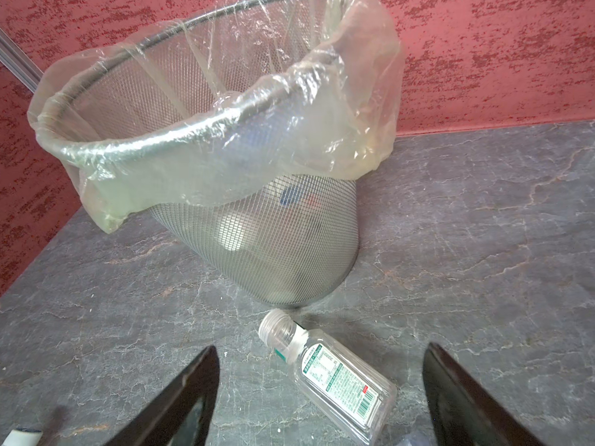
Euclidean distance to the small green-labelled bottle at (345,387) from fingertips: 17.7 centimeters
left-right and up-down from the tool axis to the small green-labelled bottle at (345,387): 2.8 centimeters right, 15.4 centimeters down
